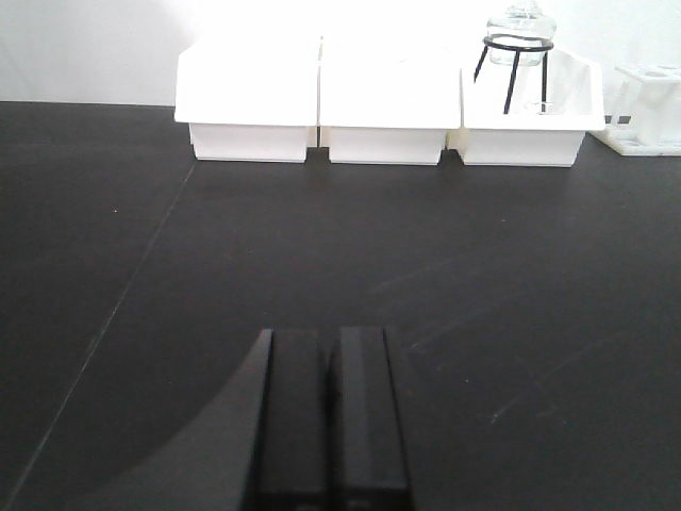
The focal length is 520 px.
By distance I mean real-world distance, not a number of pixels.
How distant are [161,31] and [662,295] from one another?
680 millimetres

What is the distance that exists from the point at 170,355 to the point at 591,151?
57.4 cm

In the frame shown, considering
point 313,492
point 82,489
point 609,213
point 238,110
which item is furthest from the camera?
point 238,110

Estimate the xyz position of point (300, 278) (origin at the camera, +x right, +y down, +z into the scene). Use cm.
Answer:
(-2.2, 3.7, 41.2)

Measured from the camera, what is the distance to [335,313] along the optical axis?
0.38 meters

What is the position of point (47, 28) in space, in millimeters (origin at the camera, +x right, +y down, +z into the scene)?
(-392, -284, 735)

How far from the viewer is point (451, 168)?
2.007 ft

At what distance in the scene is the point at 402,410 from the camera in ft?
0.28

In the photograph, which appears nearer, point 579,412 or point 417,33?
point 579,412

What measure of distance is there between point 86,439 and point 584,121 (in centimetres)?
55.6

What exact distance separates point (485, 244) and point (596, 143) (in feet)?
1.11

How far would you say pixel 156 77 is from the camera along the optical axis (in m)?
0.77

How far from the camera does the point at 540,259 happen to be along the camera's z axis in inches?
17.55

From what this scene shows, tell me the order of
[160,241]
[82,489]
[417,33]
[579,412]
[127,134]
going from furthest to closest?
[417,33]
[127,134]
[160,241]
[579,412]
[82,489]

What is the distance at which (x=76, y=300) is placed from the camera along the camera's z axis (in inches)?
14.94

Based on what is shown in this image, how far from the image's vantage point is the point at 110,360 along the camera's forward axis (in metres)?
0.33

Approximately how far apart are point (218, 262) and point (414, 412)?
0.36 meters

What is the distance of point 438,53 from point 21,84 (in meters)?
0.60

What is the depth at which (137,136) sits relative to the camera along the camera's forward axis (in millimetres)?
672

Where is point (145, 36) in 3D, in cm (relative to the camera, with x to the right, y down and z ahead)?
(-25.9, -27.5, 74.3)

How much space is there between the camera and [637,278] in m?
0.42

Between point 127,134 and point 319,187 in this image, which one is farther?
point 127,134

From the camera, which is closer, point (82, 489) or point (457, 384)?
point (82, 489)
